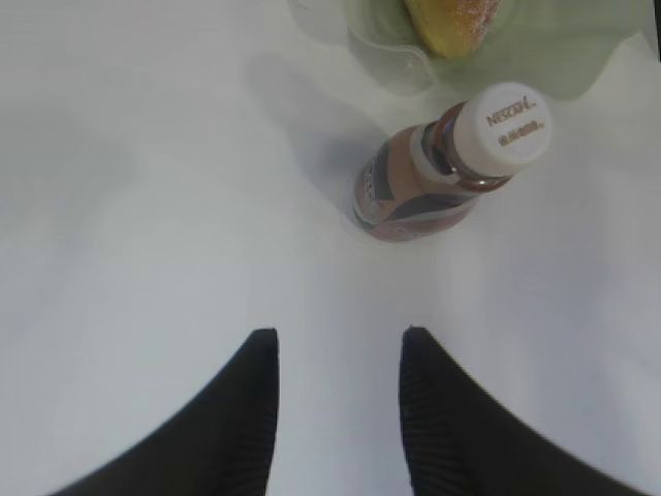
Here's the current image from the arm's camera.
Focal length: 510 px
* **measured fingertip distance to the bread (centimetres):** 26.0
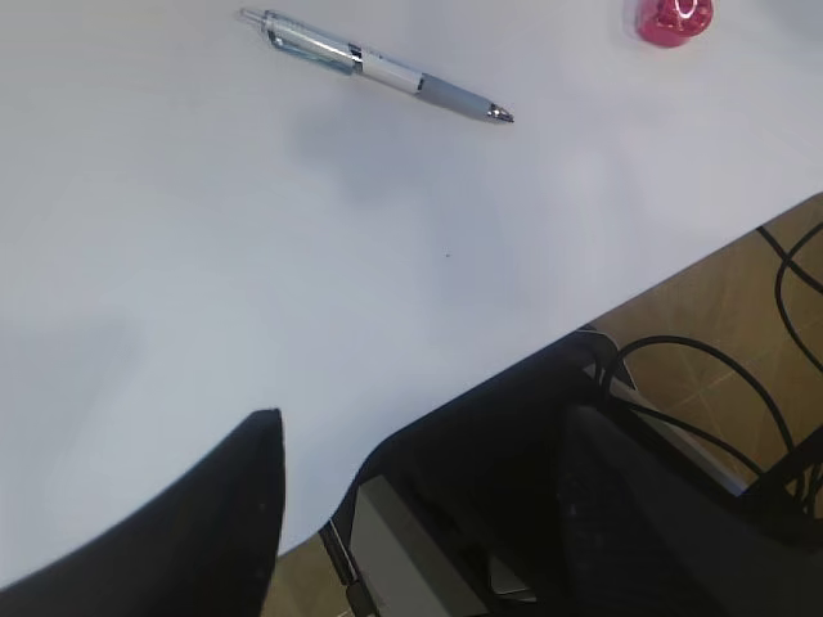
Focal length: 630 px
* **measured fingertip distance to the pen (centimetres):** 26.3
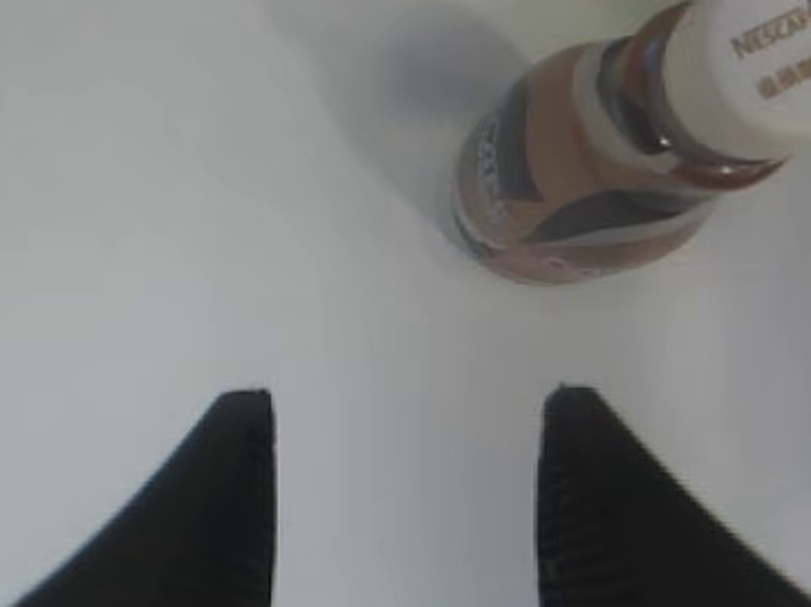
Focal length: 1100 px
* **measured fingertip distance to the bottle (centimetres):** 12.7
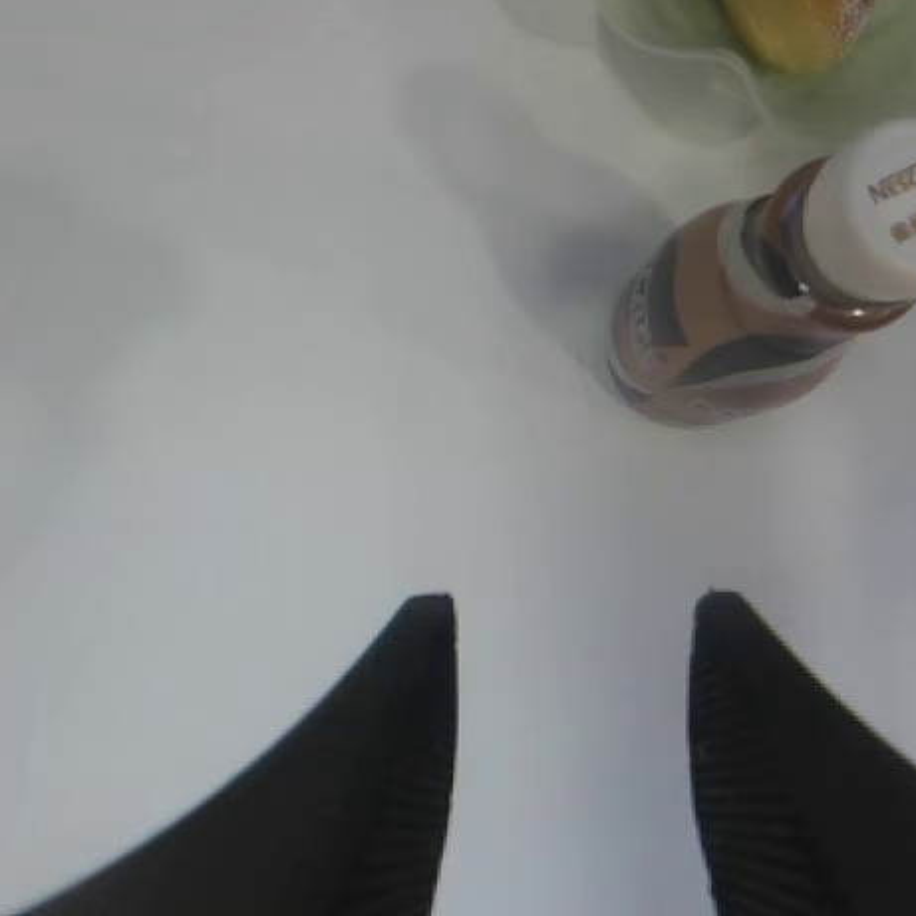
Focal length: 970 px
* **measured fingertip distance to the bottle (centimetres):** 12.9
